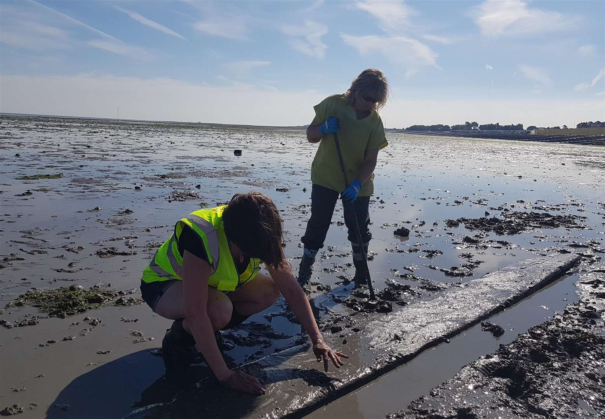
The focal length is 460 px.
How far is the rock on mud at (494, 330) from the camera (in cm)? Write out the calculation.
Edges: (481, 322), (503, 334)
True span ≈ 18.8 cm
Apparent span = sqrt((503 - 481)^2 + (334 - 322)^2) = 25 px
Depth = focal length * true span / apparent span = 460 * 18.8 / 25 = 345.9 cm
